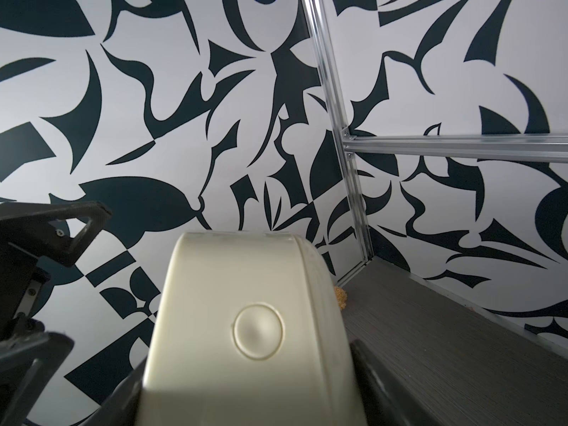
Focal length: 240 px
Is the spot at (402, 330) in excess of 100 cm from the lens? nope
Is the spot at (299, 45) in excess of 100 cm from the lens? nope
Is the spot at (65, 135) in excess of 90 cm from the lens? nope
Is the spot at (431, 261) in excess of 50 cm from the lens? yep
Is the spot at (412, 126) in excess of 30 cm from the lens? yep
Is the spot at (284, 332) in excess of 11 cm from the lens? nope
